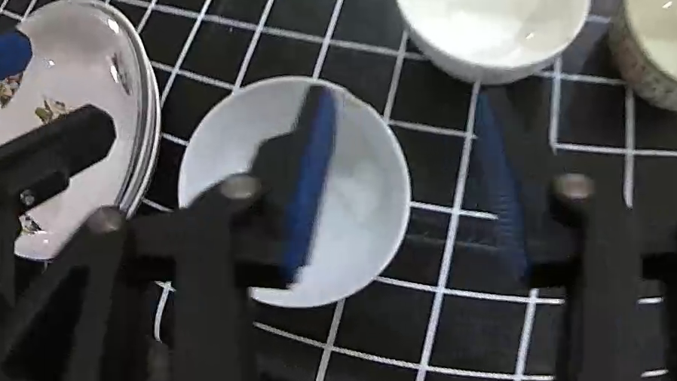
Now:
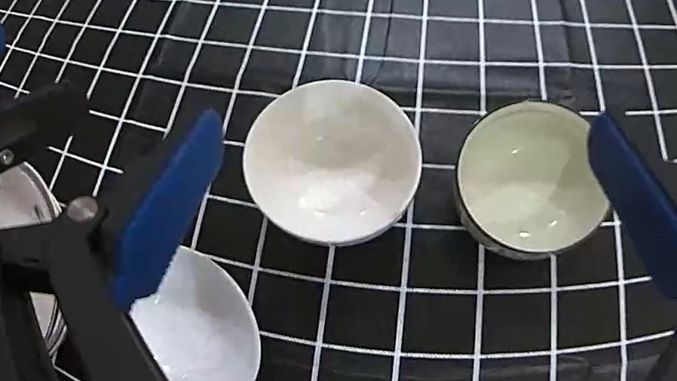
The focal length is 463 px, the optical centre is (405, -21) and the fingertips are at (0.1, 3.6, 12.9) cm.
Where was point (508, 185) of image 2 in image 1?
[656, 39]
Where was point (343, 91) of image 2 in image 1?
out of view
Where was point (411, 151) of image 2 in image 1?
out of view
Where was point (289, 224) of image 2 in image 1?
[445, 45]
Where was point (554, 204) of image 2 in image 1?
out of view
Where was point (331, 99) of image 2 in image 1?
out of view
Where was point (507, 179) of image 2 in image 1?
[655, 33]
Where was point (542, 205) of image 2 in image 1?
out of view
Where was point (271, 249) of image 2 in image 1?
[403, 99]
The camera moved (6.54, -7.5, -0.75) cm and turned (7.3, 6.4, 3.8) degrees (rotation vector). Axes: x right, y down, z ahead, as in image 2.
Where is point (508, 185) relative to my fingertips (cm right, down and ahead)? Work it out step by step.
Match in image 1: (656, 39)
Lens distortion: too large to triangulate
Depth ≈ 28.4 cm
Right of the camera ≈ 6.9 cm
Down from the camera ≈ 13.9 cm
From the fingertips = (right, down, depth) - fingertips = (6.9, 13.9, 28.4) - (0.1, 3.6, 12.9) = (6.8, 10.3, 15.5) cm
Between the fingers? no
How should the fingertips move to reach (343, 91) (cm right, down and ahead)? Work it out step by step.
Match in image 1: out of view, so can't triangulate
Depth ≈ 29.3 cm
Right of the camera ≈ -4.0 cm
Down from the camera ≈ 7.3 cm
From the fingertips = (right, down, depth) - fingertips = (-4.0, 7.3, 29.3) - (0.1, 3.6, 12.9) = (-4.1, 3.7, 16.4) cm
Between the fingers? no
